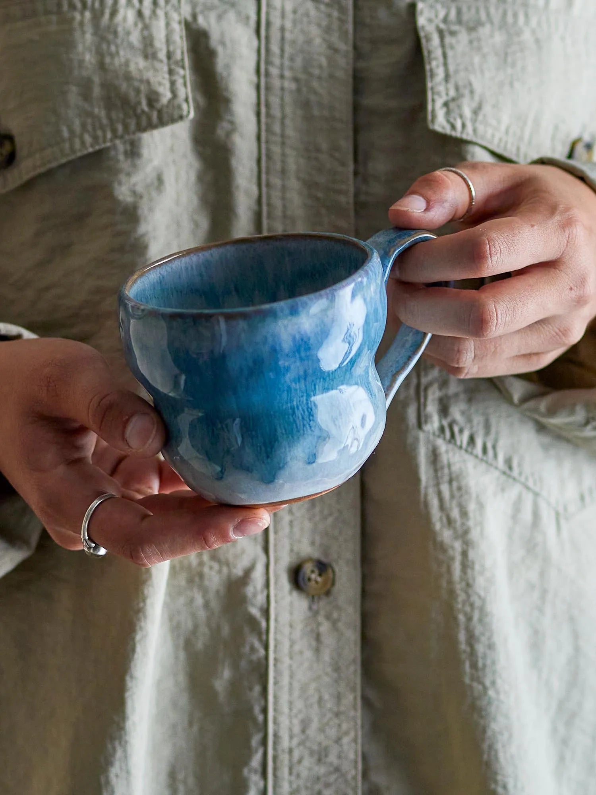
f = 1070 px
Query: Tell me the distance between the blue ceramic mug @ (x=269, y=360) and the silver ring @ (x=85, y=528). I need it in centimetres. Leave out the unit.
Result: 11.3
Query: Tell me the distance between the mug handle @ (x=404, y=334) and the point at (x=443, y=43). I need it in centimetres. Leave out the unit.
Result: 13.7
Query: Tell me the distance between the point at (x=562, y=509) and the point at (x=45, y=615). I need it in centimetres. Leave out the unit.
Result: 23.9
Query: How far away from the viewer does the blue ceramic mug @ (x=269, y=360) sit (centimetres)? Leave out the unit.
Result: 32.5
Query: hey which is further back, the silver ring @ (x=85, y=528) or the point at (x=45, y=615)
Result: point at (x=45, y=615)
Query: Need depth of the point at (x=562, y=509) from the camera. I need it in centimetres. Leave out the unit.
Result: 49.8
